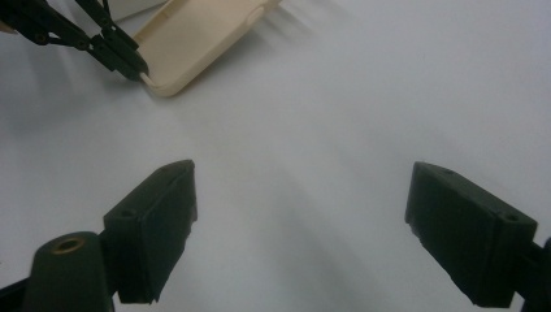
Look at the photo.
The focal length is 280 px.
How far from the camera would you say the point at (x=302, y=109) is? Use cm. Roughly is fine. Don't use digits.
Answer:
Twenty-two centimetres.
How far from the camera would you say the point at (x=218, y=46) is? Use cm. Roughly is fine. Don't use digits.
Answer:
Twenty-two centimetres.
How far from the camera would you say the point at (x=207, y=250) is? Use cm. Roughly is fine. Don't use digits.
Answer:
Seventeen centimetres.
